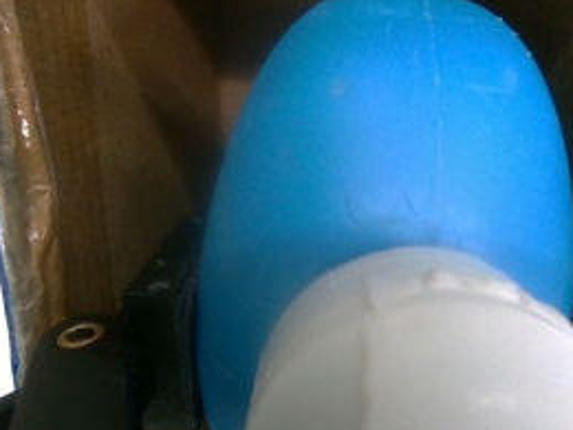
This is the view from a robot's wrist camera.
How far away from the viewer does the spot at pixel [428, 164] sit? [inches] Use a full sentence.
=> Seen from the camera, the spot at pixel [428, 164] lies at a depth of 2.7 inches.
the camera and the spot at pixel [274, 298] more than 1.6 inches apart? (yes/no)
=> Yes
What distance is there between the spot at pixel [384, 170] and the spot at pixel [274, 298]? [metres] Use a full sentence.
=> The spot at pixel [384, 170] and the spot at pixel [274, 298] are 0.025 metres apart.
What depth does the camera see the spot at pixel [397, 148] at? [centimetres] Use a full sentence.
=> The distance between the lens and the spot at pixel [397, 148] is 6.8 centimetres.
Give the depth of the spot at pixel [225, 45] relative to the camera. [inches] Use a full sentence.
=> The spot at pixel [225, 45] sits 8.7 inches from the camera.
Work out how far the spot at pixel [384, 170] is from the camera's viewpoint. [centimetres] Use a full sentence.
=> The spot at pixel [384, 170] is at a depth of 6.8 centimetres.
